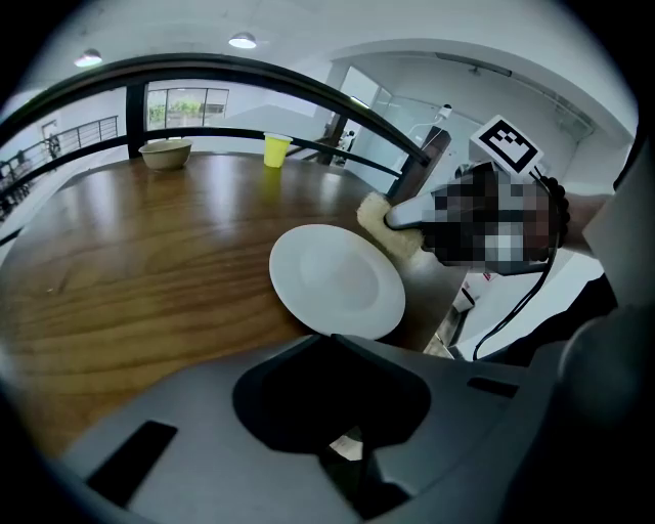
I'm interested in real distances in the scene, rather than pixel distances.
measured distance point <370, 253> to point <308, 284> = 112 millimetres
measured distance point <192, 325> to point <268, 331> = 59 millimetres
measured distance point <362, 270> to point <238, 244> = 150 millimetres
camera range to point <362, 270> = 193 millimetres
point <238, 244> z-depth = 158 millimetres
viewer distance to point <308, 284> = 150 millimetres
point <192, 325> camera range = 89 millimetres
